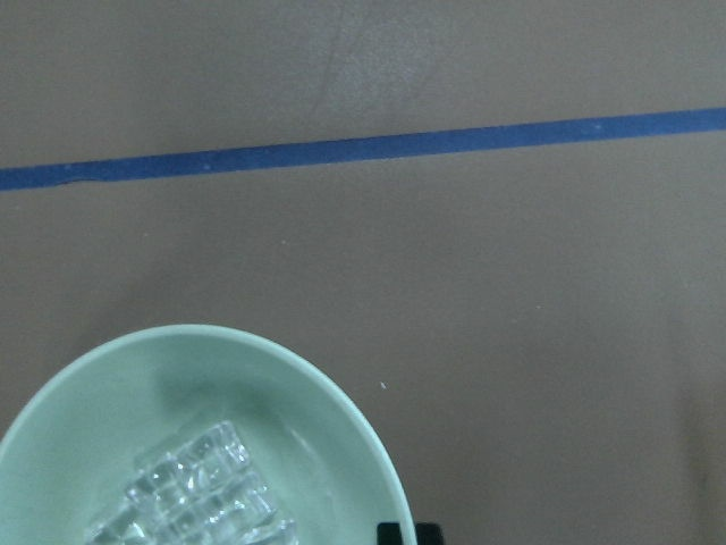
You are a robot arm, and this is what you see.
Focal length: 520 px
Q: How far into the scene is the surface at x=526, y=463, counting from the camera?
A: 0.214 m
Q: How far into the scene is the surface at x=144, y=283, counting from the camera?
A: 0.220 m
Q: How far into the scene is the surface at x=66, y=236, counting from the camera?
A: 0.222 m
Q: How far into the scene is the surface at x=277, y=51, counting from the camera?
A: 0.230 m
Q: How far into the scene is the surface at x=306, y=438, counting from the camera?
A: 0.204 m
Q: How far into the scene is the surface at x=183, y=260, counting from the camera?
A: 0.221 m
